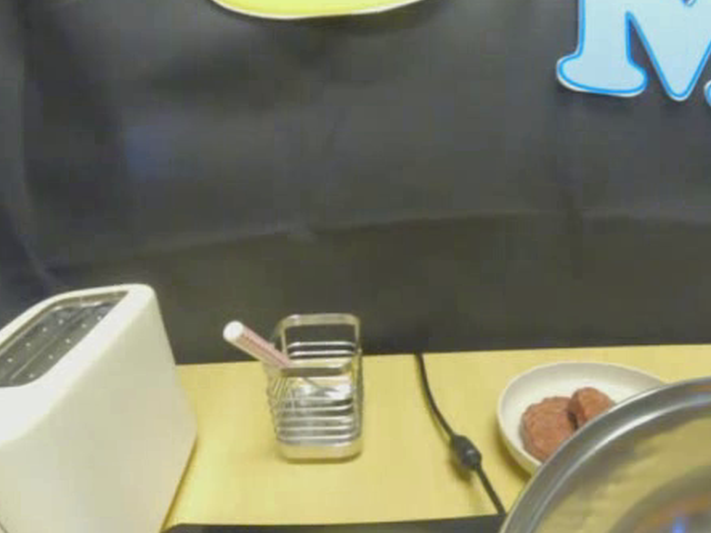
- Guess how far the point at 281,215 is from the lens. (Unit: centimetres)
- 60 cm
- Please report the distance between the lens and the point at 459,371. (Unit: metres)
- 0.57 m
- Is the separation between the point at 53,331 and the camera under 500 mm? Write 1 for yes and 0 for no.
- 1
